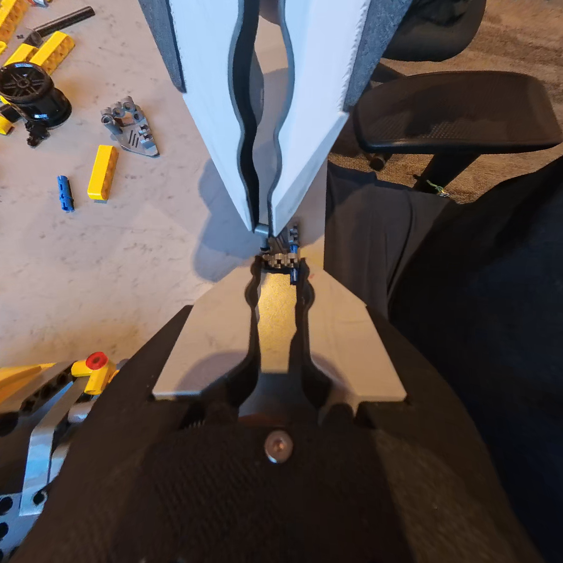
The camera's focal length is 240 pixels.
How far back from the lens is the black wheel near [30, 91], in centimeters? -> 15.0cm
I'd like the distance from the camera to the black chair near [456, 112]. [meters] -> 0.249m
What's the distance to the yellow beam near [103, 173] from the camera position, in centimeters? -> 15.2cm
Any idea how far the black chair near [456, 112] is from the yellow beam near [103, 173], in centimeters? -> 33.3cm
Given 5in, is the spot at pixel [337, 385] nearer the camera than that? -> Yes
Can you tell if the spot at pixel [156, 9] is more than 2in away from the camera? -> Yes
